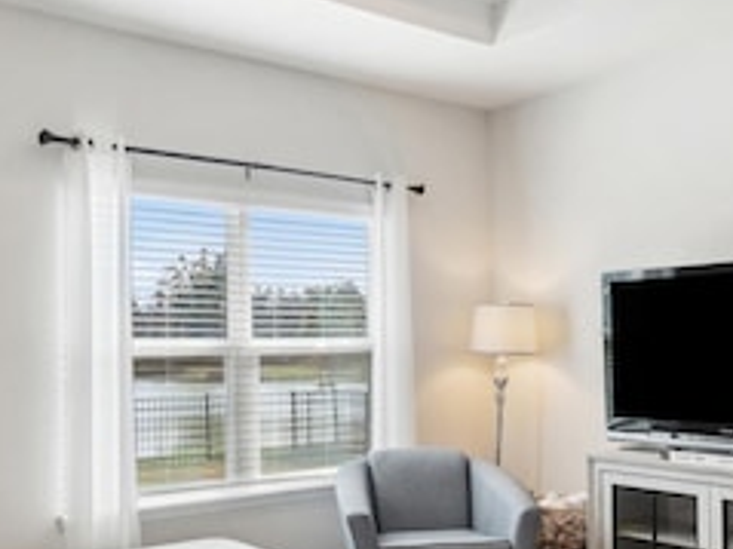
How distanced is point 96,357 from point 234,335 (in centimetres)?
75

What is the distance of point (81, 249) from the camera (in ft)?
11.9

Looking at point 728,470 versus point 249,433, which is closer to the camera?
point 728,470

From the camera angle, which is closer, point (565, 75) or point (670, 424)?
point (670, 424)

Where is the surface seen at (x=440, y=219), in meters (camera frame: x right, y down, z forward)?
(0.40, -0.29, 5.01)

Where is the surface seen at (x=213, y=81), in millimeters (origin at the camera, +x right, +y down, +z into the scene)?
(-724, -883, 4181)

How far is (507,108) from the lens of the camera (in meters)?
5.22

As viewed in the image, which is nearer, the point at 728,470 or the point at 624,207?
the point at 728,470

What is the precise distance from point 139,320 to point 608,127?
2.54 meters

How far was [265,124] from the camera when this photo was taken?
434cm

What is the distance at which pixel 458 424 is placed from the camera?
16.2 ft

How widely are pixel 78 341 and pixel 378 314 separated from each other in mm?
1637

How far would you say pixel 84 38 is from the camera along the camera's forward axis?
12.5ft

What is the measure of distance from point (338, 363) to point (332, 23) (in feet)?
5.59

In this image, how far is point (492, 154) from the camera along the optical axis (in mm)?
5280

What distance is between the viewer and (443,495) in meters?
4.09

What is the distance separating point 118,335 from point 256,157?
44.9 inches

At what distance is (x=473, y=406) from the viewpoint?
5.00m

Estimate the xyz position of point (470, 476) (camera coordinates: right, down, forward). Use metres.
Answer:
(0.49, 0.98, 4.14)

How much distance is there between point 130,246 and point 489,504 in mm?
1984

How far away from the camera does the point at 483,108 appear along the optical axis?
17.2 ft
